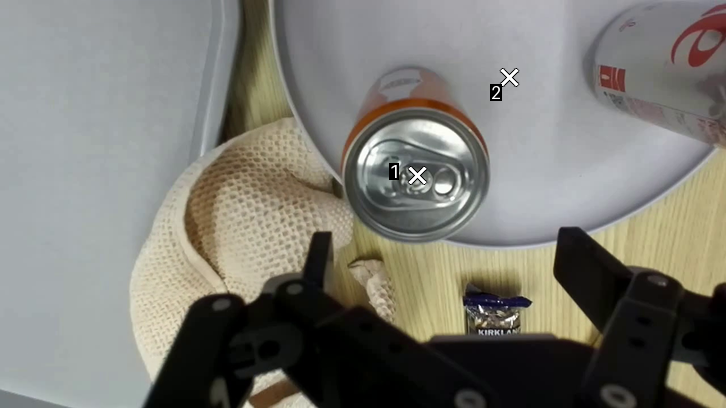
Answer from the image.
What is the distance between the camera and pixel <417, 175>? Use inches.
6.0

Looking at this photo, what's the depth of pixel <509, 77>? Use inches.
9.3

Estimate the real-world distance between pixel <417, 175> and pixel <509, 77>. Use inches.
4.7

